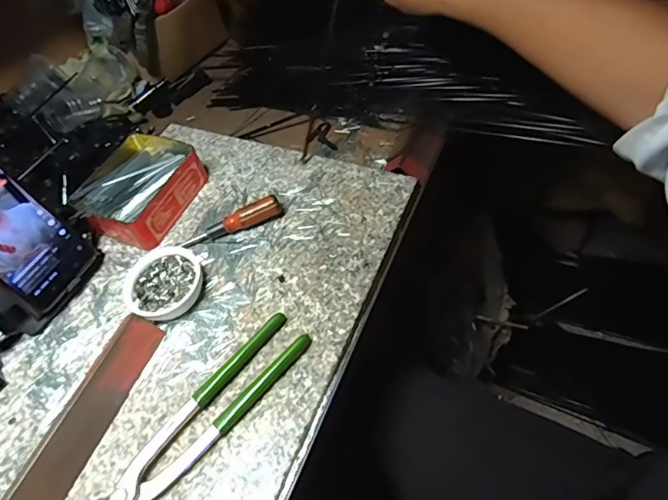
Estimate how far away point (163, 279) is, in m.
0.461
